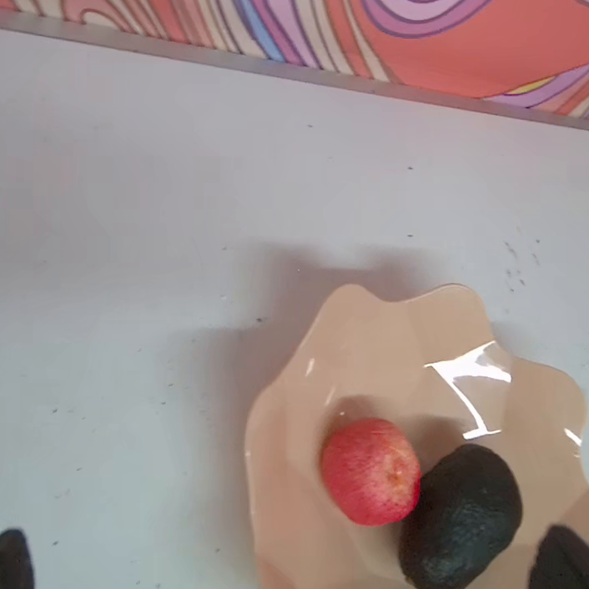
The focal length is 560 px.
### which way does the bowl at (392, 345) move in the image to get to the dark avocado, up or down?
down

### To place the dark avocado at the horizontal centre of the image, should we move it left or right?
left

### the spot where the bowl at (392, 345) is: what camera-relative move (left/right, up/down, forward/back) gets the red apple at (371, 469) there? I need it in mm.
right by 25 / up by 55 / forward by 64

### Does the width of the red apple exceed 28 millimetres?
Yes

